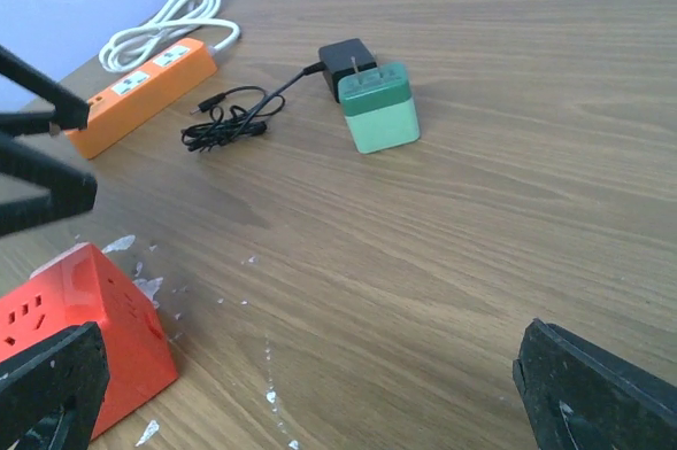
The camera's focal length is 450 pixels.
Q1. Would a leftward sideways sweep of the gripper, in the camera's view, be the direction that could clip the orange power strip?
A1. yes

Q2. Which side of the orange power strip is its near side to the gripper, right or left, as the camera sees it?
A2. right

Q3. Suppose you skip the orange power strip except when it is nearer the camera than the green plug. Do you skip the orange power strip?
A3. yes

